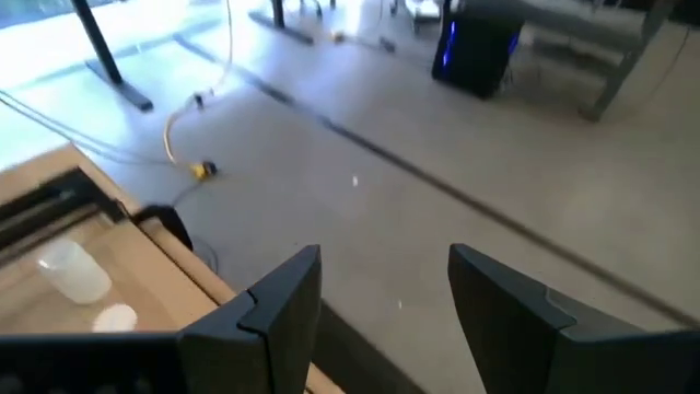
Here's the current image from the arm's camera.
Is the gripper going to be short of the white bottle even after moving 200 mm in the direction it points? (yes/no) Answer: no
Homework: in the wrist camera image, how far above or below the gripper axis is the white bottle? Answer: You need 118 mm down.
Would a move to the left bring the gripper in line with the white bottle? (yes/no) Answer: yes
